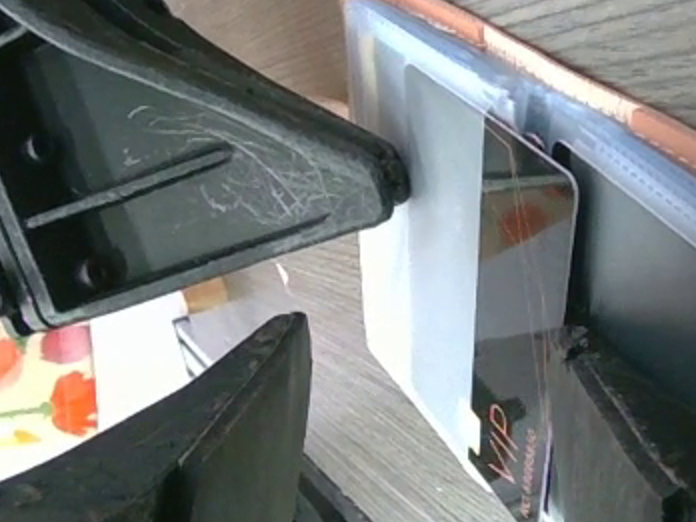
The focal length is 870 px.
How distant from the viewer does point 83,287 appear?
0.647ft

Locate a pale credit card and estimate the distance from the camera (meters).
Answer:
(419,281), 0.184 meters

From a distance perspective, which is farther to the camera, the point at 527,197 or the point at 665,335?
the point at 527,197

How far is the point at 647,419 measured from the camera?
9.6 centimetres

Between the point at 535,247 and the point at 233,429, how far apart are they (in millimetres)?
64

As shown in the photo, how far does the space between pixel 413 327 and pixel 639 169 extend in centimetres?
8.4

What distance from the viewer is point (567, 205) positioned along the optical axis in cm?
13.0

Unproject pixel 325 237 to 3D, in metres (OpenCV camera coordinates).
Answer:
(-0.004, -0.005, 0.177)

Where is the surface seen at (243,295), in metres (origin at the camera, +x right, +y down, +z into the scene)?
(-0.052, 0.017, 0.455)

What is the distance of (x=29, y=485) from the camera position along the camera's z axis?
8.4 cm

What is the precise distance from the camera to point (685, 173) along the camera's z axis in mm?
112

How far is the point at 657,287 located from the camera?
115mm

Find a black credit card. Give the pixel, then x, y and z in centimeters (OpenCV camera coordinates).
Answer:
(511, 421), at (3.1, 3.0, 16.3)

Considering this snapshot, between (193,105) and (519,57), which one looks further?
(193,105)

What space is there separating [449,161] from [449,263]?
0.02 m

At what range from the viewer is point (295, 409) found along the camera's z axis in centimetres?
13.9

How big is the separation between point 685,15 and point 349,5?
0.10 m

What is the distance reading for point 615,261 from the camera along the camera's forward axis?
0.12m

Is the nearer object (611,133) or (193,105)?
(611,133)
